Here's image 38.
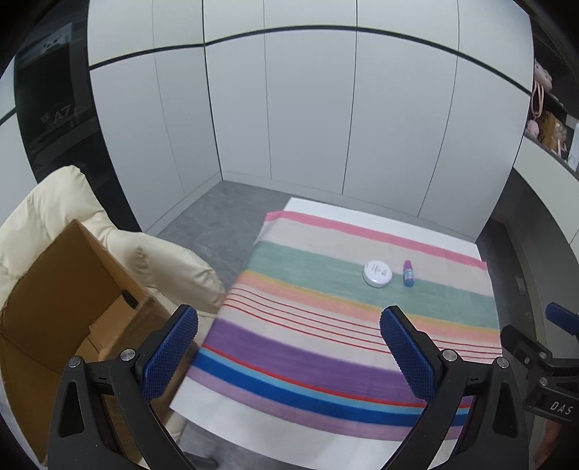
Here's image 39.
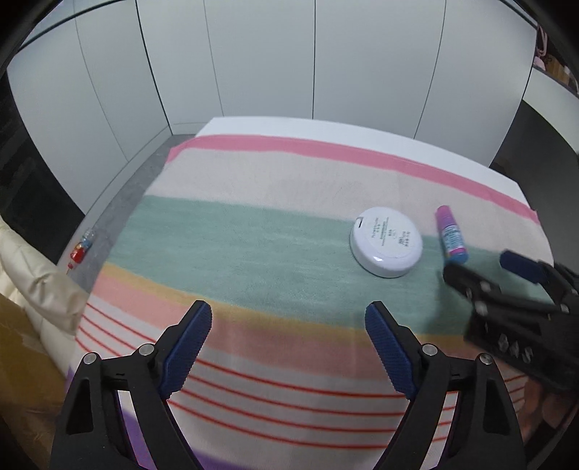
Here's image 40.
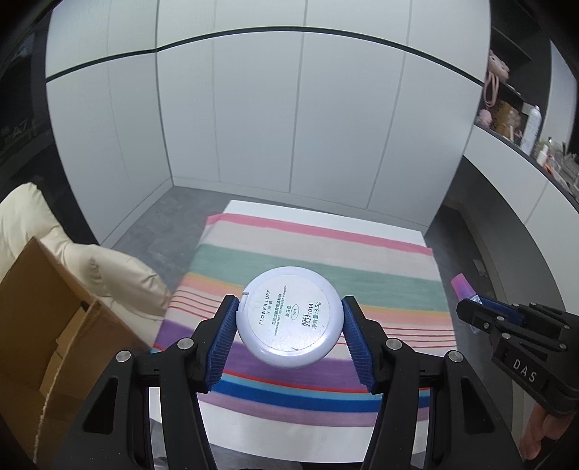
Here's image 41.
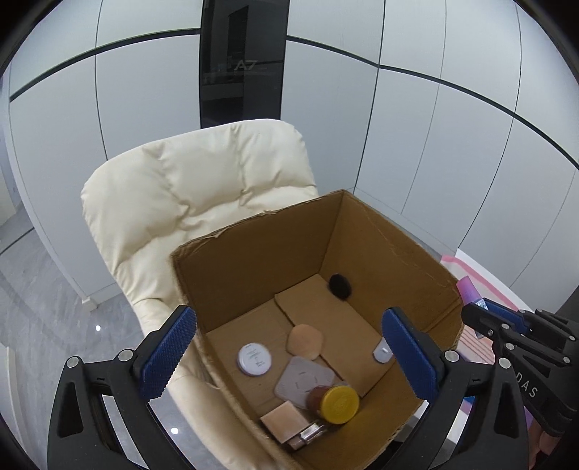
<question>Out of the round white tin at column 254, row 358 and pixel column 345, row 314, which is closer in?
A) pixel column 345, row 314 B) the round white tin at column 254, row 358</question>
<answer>B)</answer>
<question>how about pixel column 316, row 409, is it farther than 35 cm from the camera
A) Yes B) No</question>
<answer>B)</answer>
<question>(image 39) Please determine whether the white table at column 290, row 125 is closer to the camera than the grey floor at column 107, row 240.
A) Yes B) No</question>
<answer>A)</answer>
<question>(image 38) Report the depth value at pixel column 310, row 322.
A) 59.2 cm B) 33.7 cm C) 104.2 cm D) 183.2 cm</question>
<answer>B)</answer>
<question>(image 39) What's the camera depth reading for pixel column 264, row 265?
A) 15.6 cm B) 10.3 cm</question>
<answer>A)</answer>
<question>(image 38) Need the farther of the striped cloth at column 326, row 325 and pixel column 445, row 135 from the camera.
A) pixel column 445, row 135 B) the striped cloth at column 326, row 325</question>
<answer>A)</answer>
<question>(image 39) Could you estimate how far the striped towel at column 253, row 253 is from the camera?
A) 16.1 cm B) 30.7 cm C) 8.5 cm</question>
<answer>A)</answer>
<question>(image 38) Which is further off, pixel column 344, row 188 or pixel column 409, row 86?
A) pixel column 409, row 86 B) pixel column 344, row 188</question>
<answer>B)</answer>
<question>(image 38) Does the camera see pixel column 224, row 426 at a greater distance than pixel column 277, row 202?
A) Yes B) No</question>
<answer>B)</answer>
